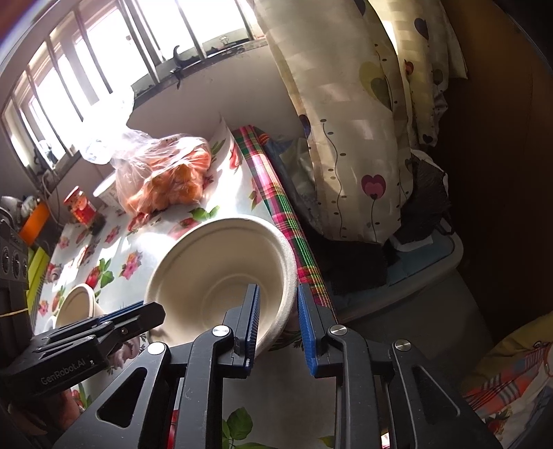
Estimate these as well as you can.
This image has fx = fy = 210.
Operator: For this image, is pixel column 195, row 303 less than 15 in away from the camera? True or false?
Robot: true
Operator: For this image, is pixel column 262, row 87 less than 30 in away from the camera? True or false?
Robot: true
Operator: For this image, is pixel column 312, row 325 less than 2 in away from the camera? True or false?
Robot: false
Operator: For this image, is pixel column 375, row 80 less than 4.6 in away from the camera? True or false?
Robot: false
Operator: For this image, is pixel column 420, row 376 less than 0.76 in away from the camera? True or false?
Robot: false
